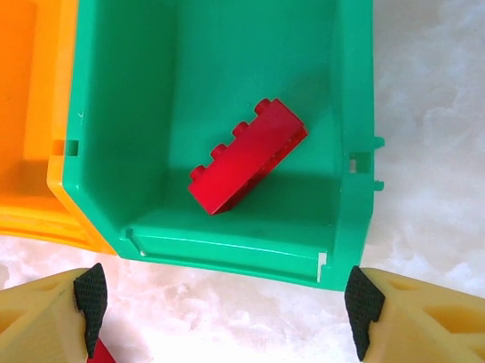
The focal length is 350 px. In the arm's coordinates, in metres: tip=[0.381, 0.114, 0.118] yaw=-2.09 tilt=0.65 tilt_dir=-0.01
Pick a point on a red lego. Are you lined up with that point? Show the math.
Red lego: at (264, 141)
Where the gripper would land if it went straight down: (274, 248)
Error right in the picture ≈ -0.006 m
Error up in the picture ≈ 0.048 m
Picture right, in the arm's axes = (cos(yaw), sin(yaw)) = (cos(-2.09), sin(-2.09)) = (-0.496, -0.868)
Picture up, in the arm's axes = (-sin(yaw), cos(yaw)) = (0.868, -0.496)
Move = error right × picture right + error up × picture up = -0.006 × (-0.496, -0.868) + 0.048 × (0.868, -0.496) = (0.045, -0.019) m
Goal = tip + move = (0.381, 0.114) + (0.045, -0.019) = (0.426, 0.095) m
Length of the move = √(0.045² + (-0.019)²) = 0.049 m
Lined up (within 0.02 m)? 0.049 ≥ 0.02, so no
